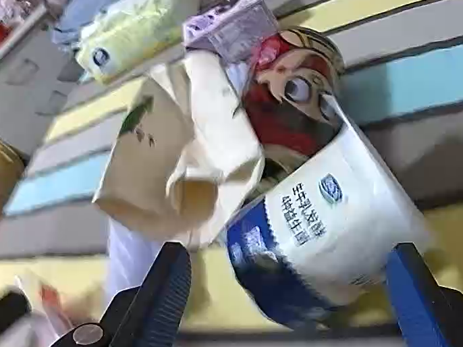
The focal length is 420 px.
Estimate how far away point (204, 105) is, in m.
0.174
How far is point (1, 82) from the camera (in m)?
1.011
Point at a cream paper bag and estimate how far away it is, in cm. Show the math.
Location: (157, 156)
Edge pixels: (145, 236), (227, 79)
Size in the image = √((227 - 145)² + (236 - 79)²) = 177 px
Actual size ≈ 7.5 cm
Depth = focal length · actual size / size in the image = 420 · 7.5 / 177 = 17.8 cm
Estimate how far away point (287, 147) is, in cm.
15.4
